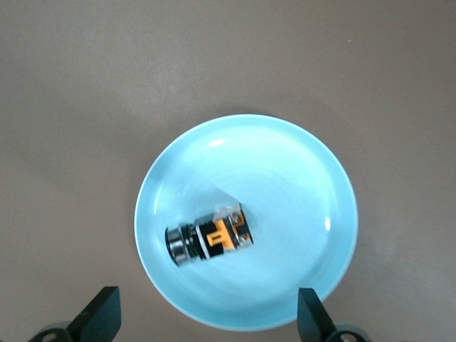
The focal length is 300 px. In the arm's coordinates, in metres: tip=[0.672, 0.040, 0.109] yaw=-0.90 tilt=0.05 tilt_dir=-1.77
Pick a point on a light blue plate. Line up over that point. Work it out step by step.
Light blue plate: at (259, 161)
Where the gripper would land: (211, 258)
Offset right in the picture ≈ 0.042 m
Offset up in the picture ≈ 0.074 m
Picture right, in the arm's axes = (cos(yaw), sin(yaw)) = (cos(-0.90), sin(-0.90)) = (0.622, -0.783)
Picture up, in the arm's axes = (-sin(yaw), cos(yaw)) = (0.783, 0.622)
Move = offset right * picture right + offset up * picture up = 0.042 * (0.622, -0.783) + 0.074 * (0.783, 0.622) = (0.084, 0.013) m
Goal = tip + move = (0.672, 0.040) + (0.084, 0.013) = (0.756, 0.053) m
Distance to move = sqrt(0.084^2 + 0.013^2) = 0.085 m
Already lined up (within 0.02 m)? 0.085 >= 0.02, so no
